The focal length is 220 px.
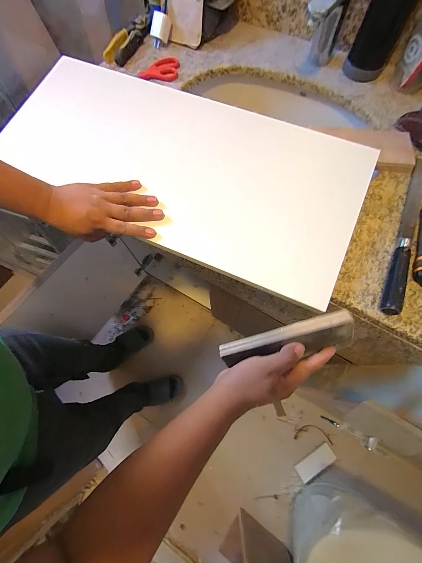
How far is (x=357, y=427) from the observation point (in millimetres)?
420

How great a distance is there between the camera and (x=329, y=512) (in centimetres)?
65.3

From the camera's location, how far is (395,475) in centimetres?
102.9

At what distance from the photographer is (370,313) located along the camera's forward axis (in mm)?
331

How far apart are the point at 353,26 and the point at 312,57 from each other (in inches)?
3.73

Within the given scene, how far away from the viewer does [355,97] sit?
1.653ft

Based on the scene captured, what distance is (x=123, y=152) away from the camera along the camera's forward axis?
63.5 cm

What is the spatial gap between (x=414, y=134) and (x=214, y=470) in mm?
1345

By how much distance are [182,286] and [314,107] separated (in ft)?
2.793

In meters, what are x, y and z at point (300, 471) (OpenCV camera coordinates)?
(0.396, 0.849, 0.949)

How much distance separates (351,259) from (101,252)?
82.2 centimetres

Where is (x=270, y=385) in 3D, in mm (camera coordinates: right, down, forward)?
(69, 123, 255)

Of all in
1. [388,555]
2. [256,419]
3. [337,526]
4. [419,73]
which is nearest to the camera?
[419,73]

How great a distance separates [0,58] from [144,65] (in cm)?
42.0

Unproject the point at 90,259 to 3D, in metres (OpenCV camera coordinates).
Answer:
(-0.453, -0.075, 0.846)

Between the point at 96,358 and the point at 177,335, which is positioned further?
the point at 177,335

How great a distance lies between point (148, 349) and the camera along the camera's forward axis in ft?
3.821

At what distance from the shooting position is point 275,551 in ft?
2.572

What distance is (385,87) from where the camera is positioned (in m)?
0.500

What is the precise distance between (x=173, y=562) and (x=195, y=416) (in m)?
1.116

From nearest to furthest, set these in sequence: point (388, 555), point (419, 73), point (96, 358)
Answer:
point (419, 73) < point (388, 555) < point (96, 358)

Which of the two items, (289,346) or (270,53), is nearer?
(289,346)

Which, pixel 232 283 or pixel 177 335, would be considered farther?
pixel 177 335
